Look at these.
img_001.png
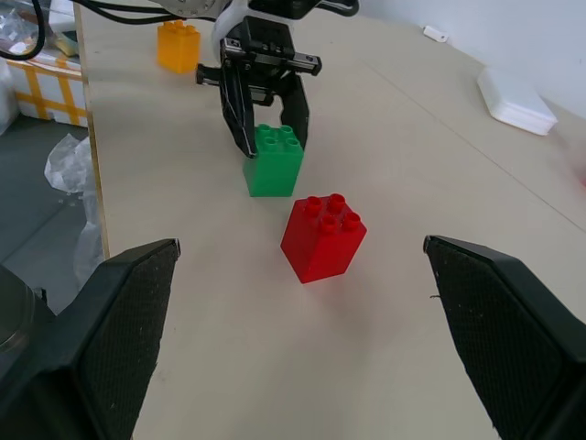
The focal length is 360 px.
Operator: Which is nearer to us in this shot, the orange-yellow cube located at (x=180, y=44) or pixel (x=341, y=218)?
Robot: Pixel (x=341, y=218).
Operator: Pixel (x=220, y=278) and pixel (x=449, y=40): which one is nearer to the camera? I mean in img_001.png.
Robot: Pixel (x=220, y=278).
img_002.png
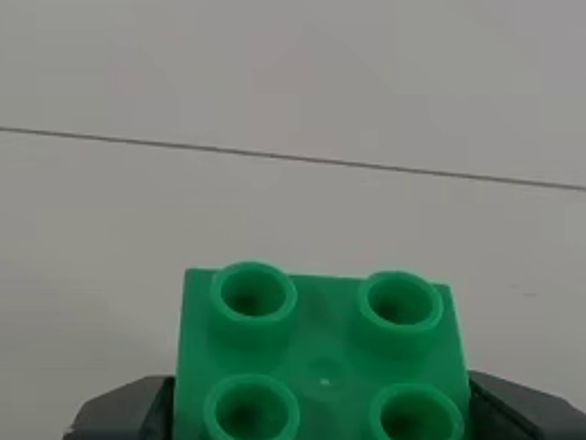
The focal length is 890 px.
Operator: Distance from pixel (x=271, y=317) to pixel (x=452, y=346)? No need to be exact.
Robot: 2 centimetres.
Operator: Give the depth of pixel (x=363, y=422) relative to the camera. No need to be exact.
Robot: 9 centimetres.
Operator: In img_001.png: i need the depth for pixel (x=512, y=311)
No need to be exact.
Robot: 7 centimetres.
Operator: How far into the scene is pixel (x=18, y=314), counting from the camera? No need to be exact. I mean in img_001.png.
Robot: 38 centimetres.
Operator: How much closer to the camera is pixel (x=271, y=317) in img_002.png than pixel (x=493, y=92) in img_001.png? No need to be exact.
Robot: 45 centimetres.
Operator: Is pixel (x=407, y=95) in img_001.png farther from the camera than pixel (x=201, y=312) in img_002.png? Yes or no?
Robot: Yes.
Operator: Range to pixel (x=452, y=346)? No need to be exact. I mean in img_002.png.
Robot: 10 centimetres.
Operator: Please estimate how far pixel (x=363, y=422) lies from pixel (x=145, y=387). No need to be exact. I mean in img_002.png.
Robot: 2 centimetres.
